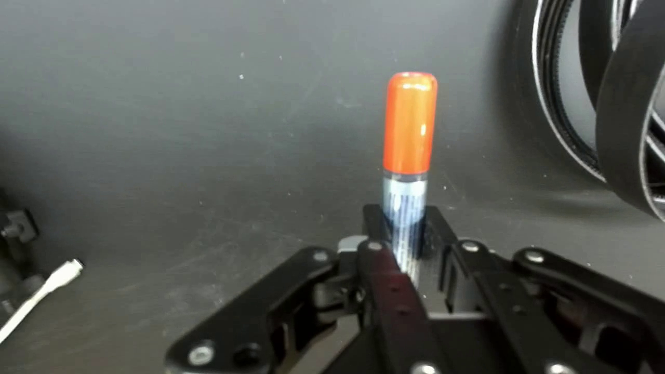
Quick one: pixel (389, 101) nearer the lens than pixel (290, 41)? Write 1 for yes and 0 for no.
1
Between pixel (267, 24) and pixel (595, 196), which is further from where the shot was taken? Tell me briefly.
Probably pixel (595, 196).
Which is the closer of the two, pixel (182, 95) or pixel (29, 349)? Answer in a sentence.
The closer one is pixel (182, 95).
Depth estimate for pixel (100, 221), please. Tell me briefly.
About 28.5 cm.
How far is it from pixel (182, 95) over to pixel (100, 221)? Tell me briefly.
Approximately 12.0 cm.
